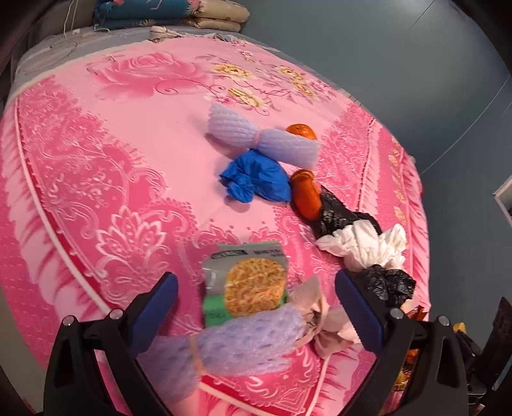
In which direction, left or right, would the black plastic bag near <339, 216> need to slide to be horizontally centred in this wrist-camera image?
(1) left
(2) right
(1)
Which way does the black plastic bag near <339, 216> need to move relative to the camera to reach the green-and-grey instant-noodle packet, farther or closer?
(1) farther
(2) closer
(2)
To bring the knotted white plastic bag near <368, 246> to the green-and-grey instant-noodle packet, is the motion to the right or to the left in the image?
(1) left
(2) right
(1)
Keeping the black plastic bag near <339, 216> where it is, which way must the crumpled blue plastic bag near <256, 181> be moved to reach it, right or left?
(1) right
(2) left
(1)
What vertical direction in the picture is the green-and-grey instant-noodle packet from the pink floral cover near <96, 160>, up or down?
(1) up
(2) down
(2)
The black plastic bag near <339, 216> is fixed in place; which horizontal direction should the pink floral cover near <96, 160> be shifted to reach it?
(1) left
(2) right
(2)
